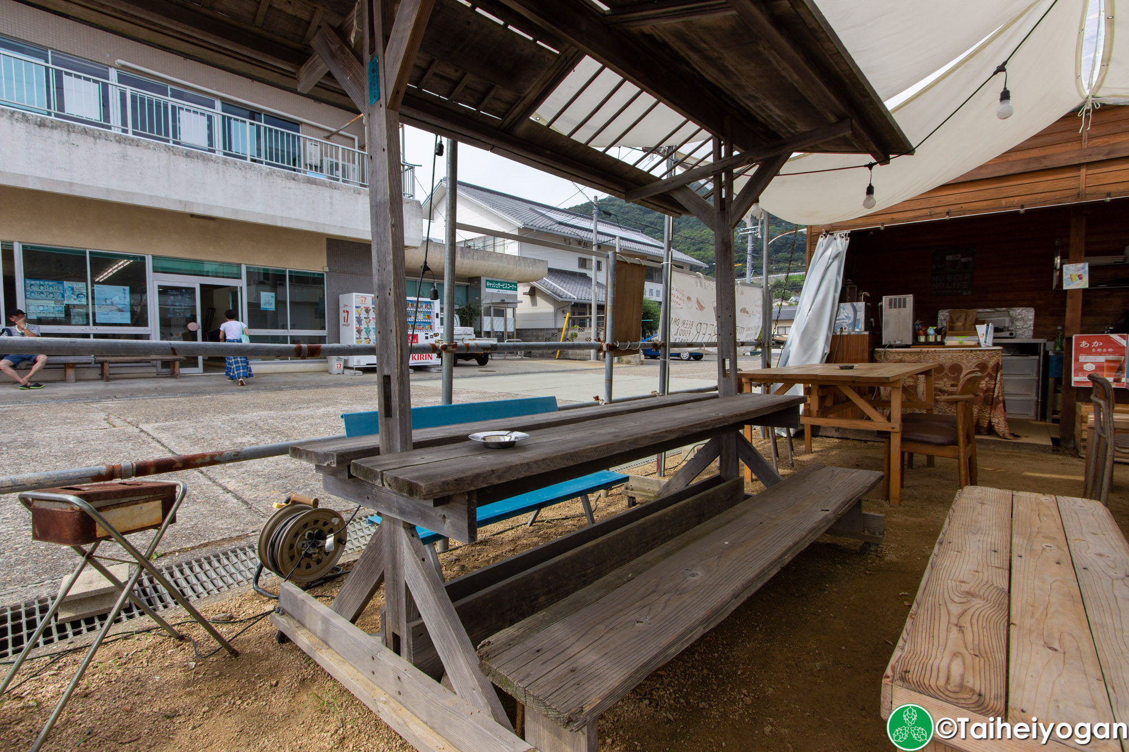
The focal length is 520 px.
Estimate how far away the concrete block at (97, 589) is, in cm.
205.1
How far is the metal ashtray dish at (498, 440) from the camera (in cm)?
171.6
